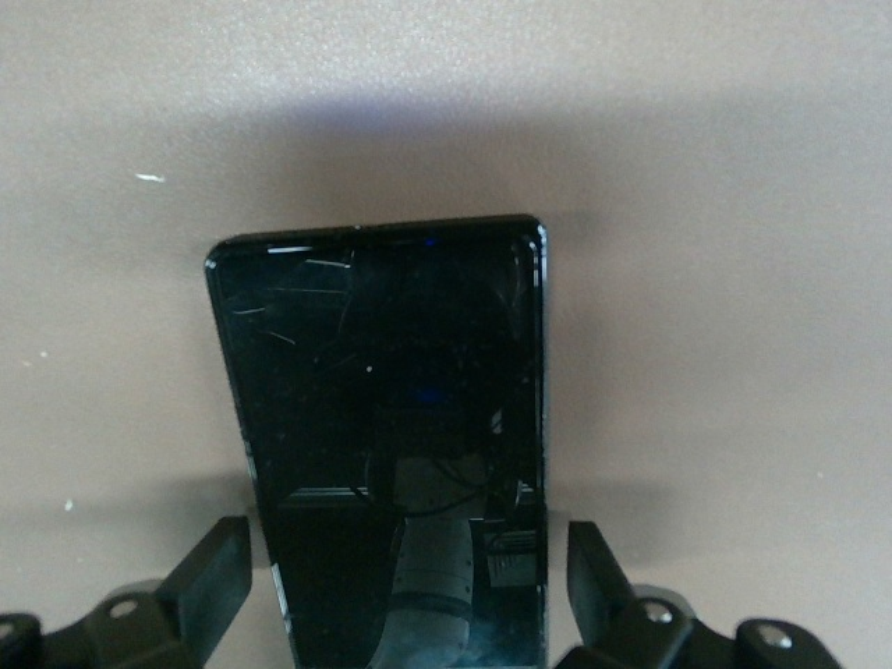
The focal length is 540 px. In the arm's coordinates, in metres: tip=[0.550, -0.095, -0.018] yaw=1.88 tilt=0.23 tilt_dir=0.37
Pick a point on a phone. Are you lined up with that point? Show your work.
Phone: pixel (382, 347)
Going straight down, the gripper lands at: (414, 532)
Error right in the picture ~ -0.003 m
Error up in the picture ~ 0.071 m
Picture right, in the arm's axes = (cos(yaw), sin(yaw)) = (cos(1.88), sin(1.88)) = (-0.304, 0.953)
Picture up, in the arm's axes = (-sin(yaw), cos(yaw)) = (-0.953, -0.304)
Move = error right * picture right + error up * picture up = -0.003 * (-0.304, 0.953) + 0.071 * (-0.953, -0.304) = (-0.067, -0.024) m
Goal = tip + move = (0.550, -0.095) + (-0.067, -0.024) = (0.483, -0.119) m
Distance to move = sqrt((-0.067)**2 + (-0.024)**2) = 0.071 m
Lined up (within 0.02 m)? 0.071 >= 0.02, so no
